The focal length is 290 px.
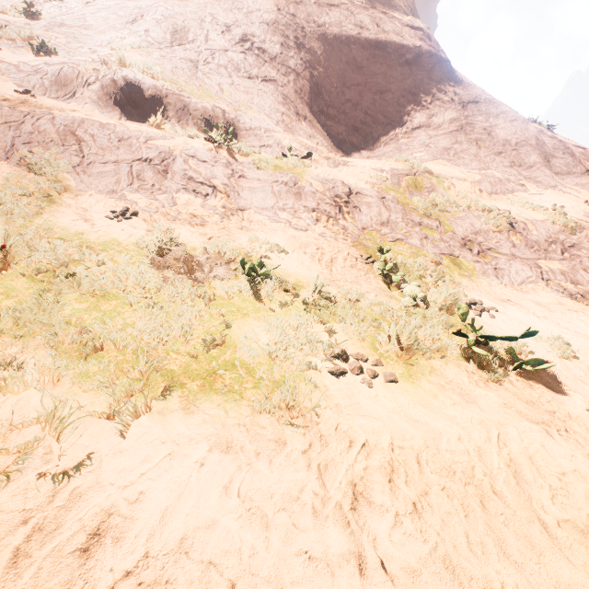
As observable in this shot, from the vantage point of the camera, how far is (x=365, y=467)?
206cm

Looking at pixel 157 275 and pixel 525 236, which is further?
pixel 525 236

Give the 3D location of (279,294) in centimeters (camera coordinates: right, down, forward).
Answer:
(-23, -1, 442)

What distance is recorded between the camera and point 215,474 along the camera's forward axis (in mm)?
1789

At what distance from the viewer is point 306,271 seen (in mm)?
5223

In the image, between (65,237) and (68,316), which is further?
(65,237)

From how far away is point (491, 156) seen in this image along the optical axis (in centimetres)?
1302

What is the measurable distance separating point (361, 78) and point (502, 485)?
16644 mm

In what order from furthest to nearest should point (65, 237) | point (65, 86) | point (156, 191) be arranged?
point (65, 86) > point (156, 191) > point (65, 237)

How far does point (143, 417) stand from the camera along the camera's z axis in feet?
6.61

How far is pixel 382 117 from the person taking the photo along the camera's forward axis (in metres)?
14.2

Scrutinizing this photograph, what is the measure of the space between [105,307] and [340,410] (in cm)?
262

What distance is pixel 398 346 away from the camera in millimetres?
3352

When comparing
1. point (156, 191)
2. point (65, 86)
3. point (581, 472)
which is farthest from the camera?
point (65, 86)

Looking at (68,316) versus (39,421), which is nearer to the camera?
(39,421)

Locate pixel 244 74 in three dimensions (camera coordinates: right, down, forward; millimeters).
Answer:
(-1936, -8508, 11367)

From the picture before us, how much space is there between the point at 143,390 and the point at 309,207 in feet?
18.9

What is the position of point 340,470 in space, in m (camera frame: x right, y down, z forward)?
(0.31, 1.19, 1.99)

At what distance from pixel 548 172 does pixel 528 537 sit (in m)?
16.0

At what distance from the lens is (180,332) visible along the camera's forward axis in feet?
9.51

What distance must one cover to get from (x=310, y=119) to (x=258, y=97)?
2335 mm

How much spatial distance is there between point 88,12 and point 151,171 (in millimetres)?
14226

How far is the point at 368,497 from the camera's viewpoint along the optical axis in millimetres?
1890
